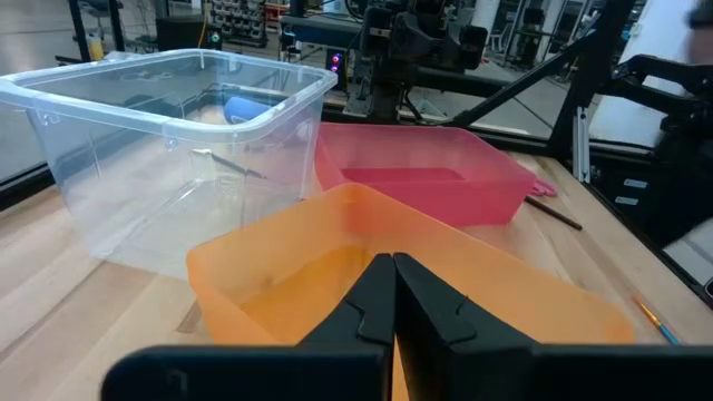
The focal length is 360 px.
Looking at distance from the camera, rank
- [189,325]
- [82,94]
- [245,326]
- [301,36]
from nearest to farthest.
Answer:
[245,326], [189,325], [82,94], [301,36]

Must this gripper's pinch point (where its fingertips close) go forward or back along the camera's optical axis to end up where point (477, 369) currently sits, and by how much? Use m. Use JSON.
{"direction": "back", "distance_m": 0.061}

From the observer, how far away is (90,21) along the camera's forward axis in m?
3.941

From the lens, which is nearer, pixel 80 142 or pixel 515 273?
pixel 80 142

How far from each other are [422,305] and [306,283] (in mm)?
260

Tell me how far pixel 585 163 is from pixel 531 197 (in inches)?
8.12

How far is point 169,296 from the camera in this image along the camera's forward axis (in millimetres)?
286

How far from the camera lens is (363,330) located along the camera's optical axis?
62 millimetres

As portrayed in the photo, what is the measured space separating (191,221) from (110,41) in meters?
5.056

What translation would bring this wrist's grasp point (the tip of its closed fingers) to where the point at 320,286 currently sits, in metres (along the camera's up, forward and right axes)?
(-0.054, 0.210, -0.045)

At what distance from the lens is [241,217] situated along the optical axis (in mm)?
267

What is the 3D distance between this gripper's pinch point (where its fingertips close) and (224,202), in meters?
0.178

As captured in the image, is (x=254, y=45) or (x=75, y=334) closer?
(x=75, y=334)

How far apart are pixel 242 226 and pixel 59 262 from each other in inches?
6.67

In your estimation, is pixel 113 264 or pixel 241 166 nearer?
pixel 241 166

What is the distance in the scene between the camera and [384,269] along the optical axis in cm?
9.2

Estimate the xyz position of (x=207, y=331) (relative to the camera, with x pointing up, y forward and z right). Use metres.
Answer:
(-0.094, 0.264, -0.111)

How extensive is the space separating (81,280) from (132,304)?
0.054 metres

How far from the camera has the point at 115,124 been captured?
212mm

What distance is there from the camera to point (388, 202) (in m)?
0.334

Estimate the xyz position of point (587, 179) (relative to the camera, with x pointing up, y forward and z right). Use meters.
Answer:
(0.043, 0.636, 0.406)

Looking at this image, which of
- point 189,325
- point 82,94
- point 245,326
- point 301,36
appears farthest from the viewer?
point 301,36

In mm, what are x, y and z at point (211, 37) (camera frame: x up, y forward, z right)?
(2169, 4659, -1929)

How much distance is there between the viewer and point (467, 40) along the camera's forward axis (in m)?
0.533

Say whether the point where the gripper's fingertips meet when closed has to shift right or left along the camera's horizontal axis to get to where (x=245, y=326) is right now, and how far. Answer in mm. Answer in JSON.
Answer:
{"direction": "left", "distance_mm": 78}

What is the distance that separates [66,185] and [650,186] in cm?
93.1

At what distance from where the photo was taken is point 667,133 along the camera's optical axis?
2.347 ft
